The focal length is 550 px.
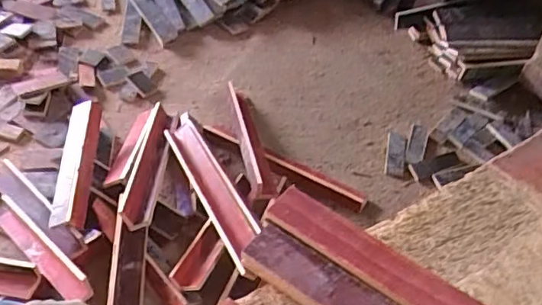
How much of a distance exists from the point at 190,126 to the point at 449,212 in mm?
983

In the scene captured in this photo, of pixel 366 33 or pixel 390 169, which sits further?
pixel 366 33

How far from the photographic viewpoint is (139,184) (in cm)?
137.3

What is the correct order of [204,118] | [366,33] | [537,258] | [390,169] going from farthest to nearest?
[366,33], [204,118], [390,169], [537,258]

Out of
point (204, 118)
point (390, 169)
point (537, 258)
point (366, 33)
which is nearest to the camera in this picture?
point (537, 258)

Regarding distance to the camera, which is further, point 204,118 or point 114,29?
point 114,29

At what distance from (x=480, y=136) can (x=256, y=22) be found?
0.816 metres

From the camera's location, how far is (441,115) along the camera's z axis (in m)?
1.640

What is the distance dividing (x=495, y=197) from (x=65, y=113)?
1.262m

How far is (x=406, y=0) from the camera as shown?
6.131 ft

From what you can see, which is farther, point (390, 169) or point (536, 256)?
point (390, 169)

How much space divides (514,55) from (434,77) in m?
0.243

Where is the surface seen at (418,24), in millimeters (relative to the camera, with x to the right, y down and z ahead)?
(490, -424, 1832)

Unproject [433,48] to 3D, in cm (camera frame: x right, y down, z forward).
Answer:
(53.5, -34.2, 181.6)

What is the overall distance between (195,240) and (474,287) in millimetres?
832

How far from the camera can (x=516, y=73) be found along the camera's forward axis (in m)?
1.686

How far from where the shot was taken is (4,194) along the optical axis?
1.379 metres

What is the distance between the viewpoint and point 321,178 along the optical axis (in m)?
1.458

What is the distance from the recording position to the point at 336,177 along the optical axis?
1.515m

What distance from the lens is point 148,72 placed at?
1.709 meters

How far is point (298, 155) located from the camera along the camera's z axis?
5.054ft

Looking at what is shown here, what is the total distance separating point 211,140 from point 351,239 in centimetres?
100.0

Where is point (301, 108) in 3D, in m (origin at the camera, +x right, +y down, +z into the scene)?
(0.091, -0.133, 1.674)
